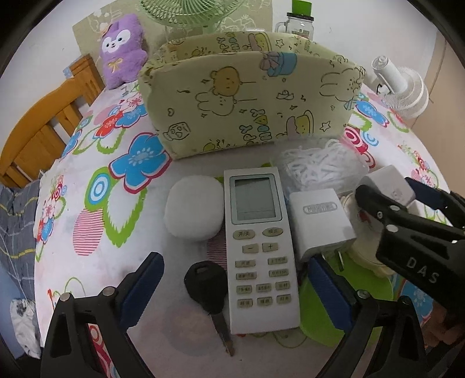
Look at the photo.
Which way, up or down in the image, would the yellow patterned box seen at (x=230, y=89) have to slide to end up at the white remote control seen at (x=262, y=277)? down
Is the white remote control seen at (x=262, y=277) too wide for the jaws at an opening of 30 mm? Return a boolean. true
